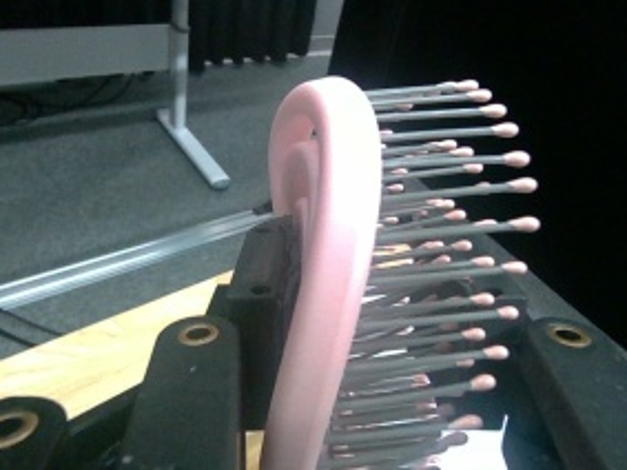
Pixel column 247, row 160 sits 1.79 m from the camera.
In the real scene, pixel column 253, row 25 and pixel column 442, row 41 are separated by 1.50 m, point to point.
Pixel column 442, row 41 is at a depth of 1.05 m.
Measured from the camera, pixel column 153, row 156 is 1.70 m away.
